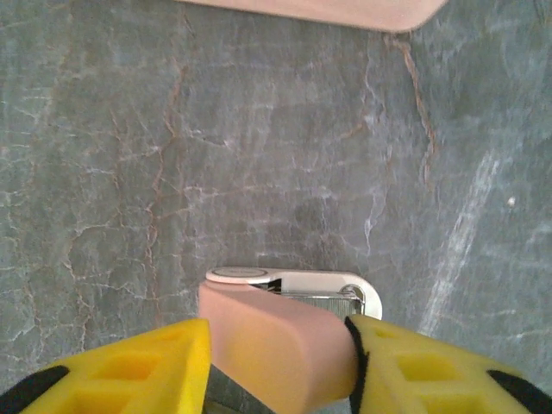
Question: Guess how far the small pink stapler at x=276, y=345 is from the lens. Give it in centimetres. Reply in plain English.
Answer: Maybe 8.1 cm.

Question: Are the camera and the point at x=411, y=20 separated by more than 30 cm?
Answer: no

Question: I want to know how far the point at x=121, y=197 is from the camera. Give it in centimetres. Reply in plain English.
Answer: Approximately 14.6 cm.

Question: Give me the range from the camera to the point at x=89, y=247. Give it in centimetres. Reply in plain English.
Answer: Its depth is about 14.7 cm.

